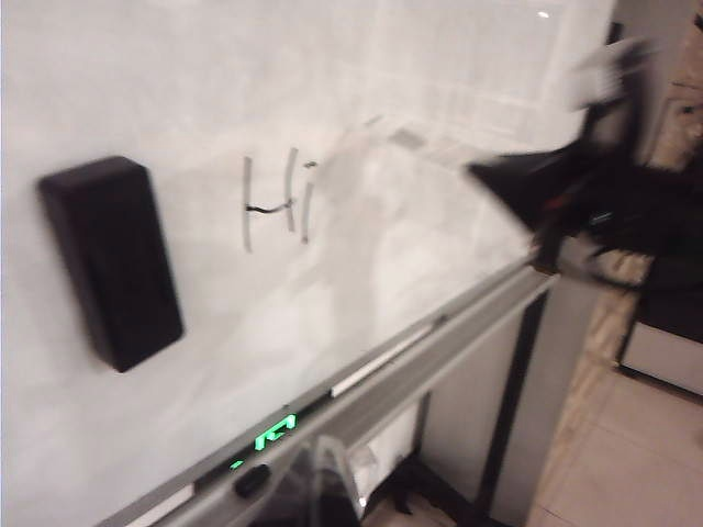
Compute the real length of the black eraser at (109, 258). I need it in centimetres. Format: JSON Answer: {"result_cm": 12.5}
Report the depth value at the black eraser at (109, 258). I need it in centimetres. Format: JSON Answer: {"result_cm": 27.6}
